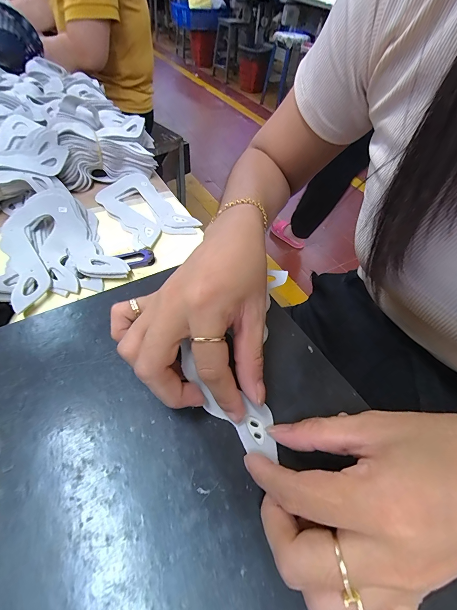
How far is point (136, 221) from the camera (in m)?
0.350
